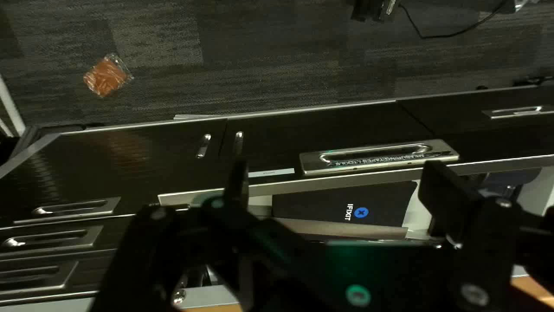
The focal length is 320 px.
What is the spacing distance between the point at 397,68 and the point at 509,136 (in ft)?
3.048

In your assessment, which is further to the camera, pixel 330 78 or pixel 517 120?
pixel 330 78

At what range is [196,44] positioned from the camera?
1.264 metres

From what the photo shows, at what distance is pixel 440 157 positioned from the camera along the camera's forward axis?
1.456ft

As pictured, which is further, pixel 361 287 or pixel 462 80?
pixel 462 80

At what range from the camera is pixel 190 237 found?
111 mm

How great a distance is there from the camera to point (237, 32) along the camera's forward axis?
4.092 feet

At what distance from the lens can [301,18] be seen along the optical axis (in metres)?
1.233

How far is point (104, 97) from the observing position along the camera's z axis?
135.1 cm

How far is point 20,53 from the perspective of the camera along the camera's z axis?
125.8 cm

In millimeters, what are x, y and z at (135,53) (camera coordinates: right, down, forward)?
(-571, -411, 1271)

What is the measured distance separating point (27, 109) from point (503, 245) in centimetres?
173.0

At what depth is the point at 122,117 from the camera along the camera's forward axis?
139.9cm

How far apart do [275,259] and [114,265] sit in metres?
0.043

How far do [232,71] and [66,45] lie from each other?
651 mm

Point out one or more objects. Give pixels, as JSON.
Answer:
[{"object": "flat black case", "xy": [311, 205]}]

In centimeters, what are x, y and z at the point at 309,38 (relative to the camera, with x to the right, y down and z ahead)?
(12.3, -47.1, 126.7)
